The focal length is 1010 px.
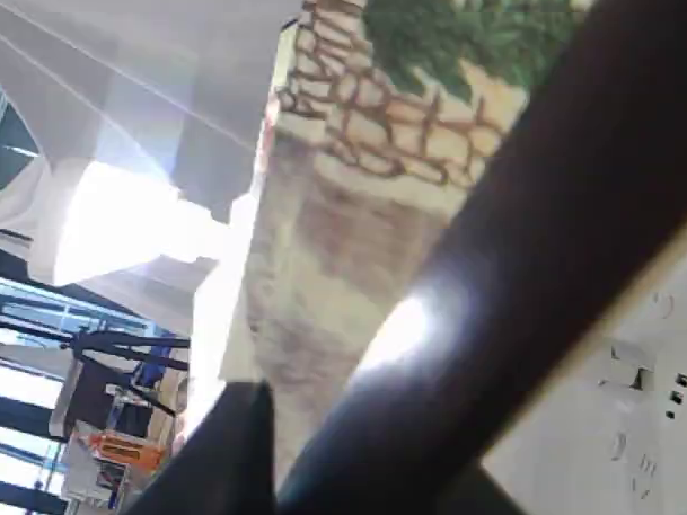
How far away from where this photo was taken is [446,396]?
73mm

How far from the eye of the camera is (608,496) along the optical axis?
0.631 meters

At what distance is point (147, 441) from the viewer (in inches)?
136.64

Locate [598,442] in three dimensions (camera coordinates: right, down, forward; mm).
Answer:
(166, 120, 666)

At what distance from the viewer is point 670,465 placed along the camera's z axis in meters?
0.549

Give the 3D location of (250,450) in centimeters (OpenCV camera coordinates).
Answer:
(-0.9, 1.9, 9.8)

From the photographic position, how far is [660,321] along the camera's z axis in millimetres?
615

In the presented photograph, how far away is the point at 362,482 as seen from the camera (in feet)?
0.276

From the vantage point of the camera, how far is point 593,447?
26.31 inches

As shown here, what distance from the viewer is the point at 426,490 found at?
82 millimetres

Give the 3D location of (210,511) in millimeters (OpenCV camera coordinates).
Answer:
(-11, 22, 86)

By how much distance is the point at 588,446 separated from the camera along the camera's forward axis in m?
0.676
